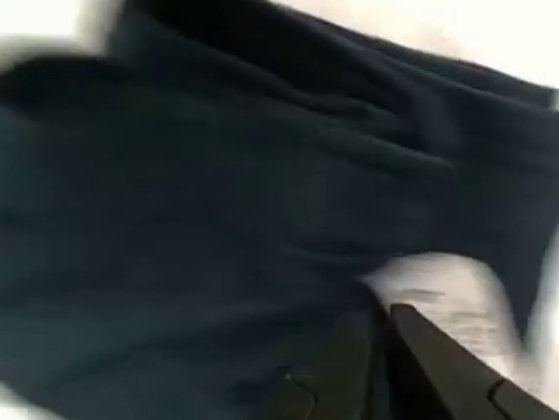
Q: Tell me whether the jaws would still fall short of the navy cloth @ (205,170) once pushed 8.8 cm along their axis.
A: yes
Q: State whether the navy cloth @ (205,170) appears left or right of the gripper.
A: left
